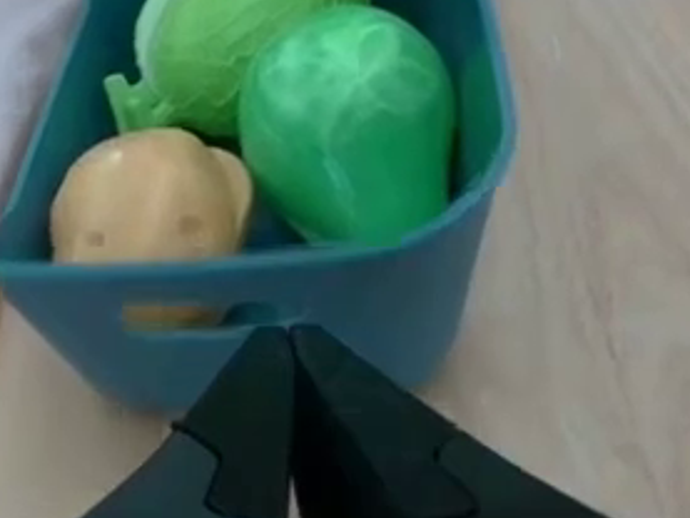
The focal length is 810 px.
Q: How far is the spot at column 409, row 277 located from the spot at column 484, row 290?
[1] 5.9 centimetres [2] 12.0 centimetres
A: [1]
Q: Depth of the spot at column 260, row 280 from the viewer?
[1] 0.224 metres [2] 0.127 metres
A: [2]
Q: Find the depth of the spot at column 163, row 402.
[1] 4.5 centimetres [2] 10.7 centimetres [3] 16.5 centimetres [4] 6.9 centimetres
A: [3]
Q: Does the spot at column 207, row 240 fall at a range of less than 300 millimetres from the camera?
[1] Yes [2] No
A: [1]
